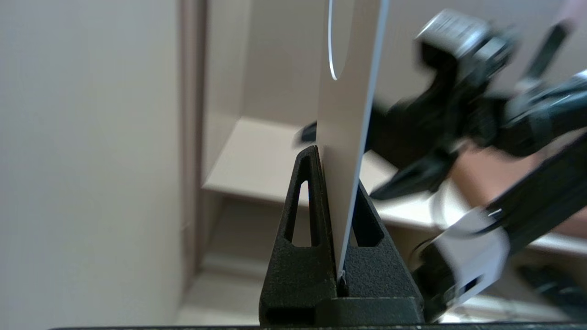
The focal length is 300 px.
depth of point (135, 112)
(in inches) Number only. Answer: 17.3
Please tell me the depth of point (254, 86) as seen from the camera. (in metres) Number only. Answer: 1.007
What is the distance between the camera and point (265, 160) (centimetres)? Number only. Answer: 90.2
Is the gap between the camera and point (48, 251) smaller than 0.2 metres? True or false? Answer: False
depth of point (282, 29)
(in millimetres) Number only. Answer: 910
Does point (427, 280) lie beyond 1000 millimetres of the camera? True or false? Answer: False
